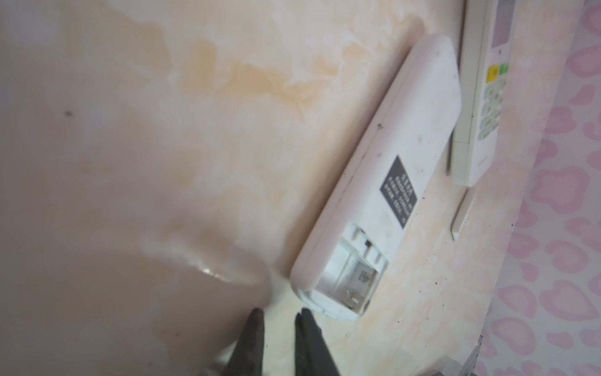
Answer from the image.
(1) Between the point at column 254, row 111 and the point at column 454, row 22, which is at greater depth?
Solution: The point at column 454, row 22
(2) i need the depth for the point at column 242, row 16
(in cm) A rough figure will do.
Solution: 7 centimeters
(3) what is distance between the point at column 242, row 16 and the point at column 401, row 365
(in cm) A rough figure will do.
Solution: 29 centimeters
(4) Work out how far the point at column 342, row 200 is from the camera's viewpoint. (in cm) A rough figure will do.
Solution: 10 centimeters
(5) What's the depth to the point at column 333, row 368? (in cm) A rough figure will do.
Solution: 7 centimeters
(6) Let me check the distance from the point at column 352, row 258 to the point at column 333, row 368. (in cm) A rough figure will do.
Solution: 5 centimeters
